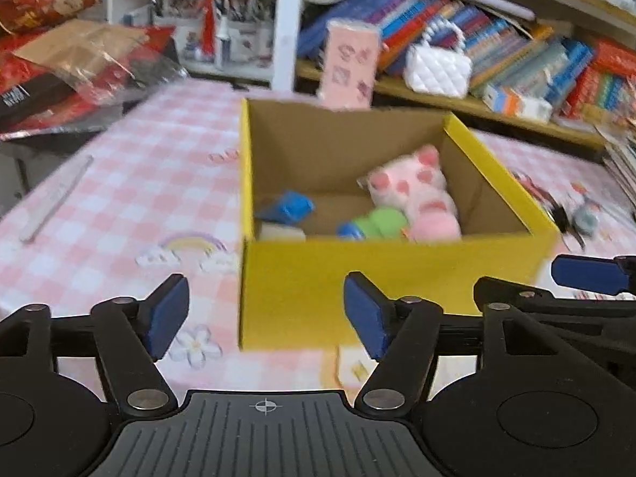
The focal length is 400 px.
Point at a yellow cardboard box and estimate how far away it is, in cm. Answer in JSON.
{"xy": [410, 268], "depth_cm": 25.0}
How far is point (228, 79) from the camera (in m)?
0.84
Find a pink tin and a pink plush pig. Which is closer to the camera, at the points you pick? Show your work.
Pink tin: at (350, 62), depth ~ 59.5 cm
Pink plush pig: at (415, 184), depth ~ 39.3 cm
Depths: 39.3 < 59.5
Closer: pink plush pig
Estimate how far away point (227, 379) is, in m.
0.27
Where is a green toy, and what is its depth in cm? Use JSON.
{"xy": [380, 222], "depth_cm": 37.6}
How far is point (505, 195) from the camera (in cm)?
31.9
